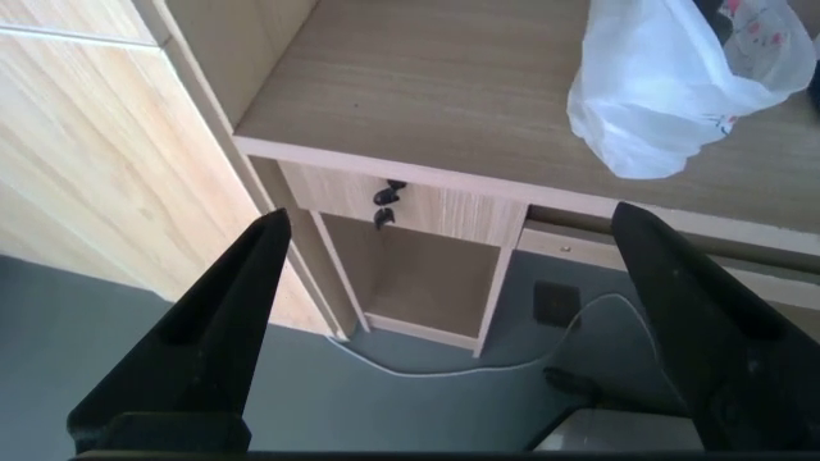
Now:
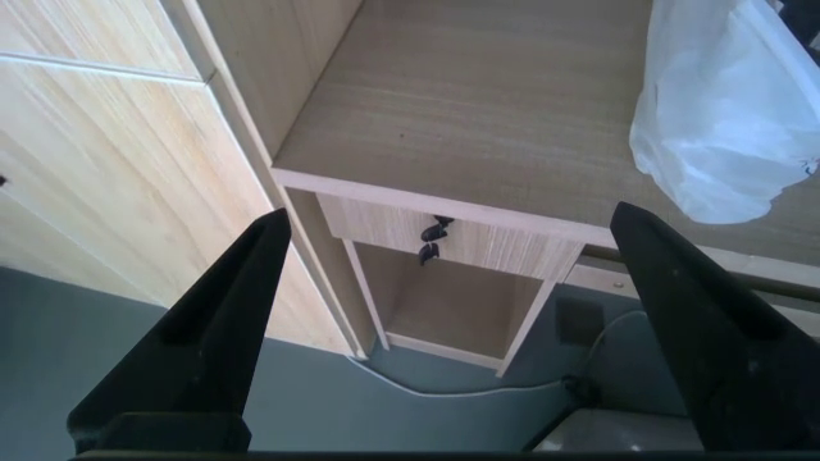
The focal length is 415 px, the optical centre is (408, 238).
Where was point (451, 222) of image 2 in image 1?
[404, 186]
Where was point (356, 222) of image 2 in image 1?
[319, 190]
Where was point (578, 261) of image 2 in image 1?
[525, 225]
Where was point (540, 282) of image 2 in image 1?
[497, 250]
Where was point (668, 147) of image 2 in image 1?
[590, 107]
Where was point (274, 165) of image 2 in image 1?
[235, 133]
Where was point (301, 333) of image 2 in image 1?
[281, 313]
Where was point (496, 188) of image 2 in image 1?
[441, 152]
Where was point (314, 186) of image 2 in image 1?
[274, 153]
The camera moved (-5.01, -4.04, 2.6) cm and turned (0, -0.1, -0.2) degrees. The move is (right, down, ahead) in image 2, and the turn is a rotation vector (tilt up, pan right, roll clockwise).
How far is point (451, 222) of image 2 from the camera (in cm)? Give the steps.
Match in image 1: (404, 186)
Lens distortion: small
With the camera's turn undone = (404, 186) rotated by (0, 0.1, 0.2) degrees = (405, 186)
Disparity in x = 405 - 451 = -46 px
Pixels from centre = 405 - 408 = -3 px
Depth = (focal length × move right - pixels from centre × move ahead) / disparity = (415 × (-5.01) - (-3) × 2.6) / (-46) = (-2079.15 - (-7.8)) / (-46) = -2071.35 / (-46) = 45.0 cm
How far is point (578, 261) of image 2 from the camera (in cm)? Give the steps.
Match in image 1: (525, 225)
Lens distortion: small
With the camera's turn undone = (525, 225) rotated by (0, 0.1, 0.2) degrees = (526, 225)
Disparity in x = 526 - 578 = -52 px
Pixels from centre = 526 - 408 = 118 px
Depth = (focal length × move right - pixels from centre × move ahead) / disparity = (415 × (-5.01) - 118 × 2.6) / (-52) = (-2079.15 - 306.8) / (-52) = -2385.95 / (-52) = 45.9 cm
